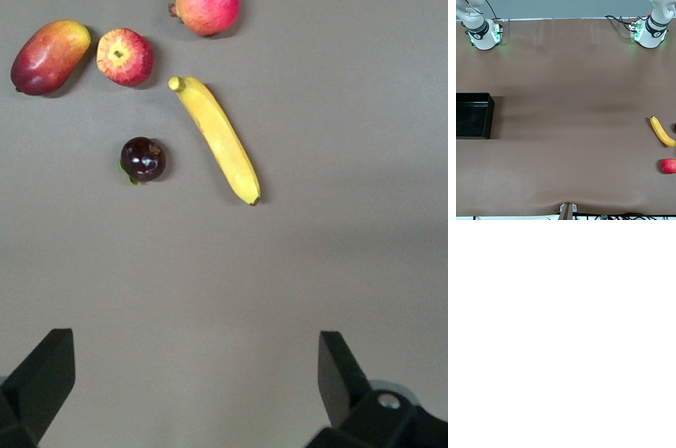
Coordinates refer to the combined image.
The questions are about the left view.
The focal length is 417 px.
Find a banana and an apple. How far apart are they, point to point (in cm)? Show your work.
Banana: pixel (216, 138), depth ≈ 53.3 cm
Apple: pixel (125, 56), depth ≈ 51.1 cm
Difference in the image plane ≈ 15.0 cm
Depth difference = 53.3 - 51.1 = 2.2 cm
Straight-line distance = √(difference in the image plane² + depth difference²) = √(15.0² + 2.2²) = 15.2 cm
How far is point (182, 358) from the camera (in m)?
0.635
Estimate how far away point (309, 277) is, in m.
0.600
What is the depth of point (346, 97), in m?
0.558
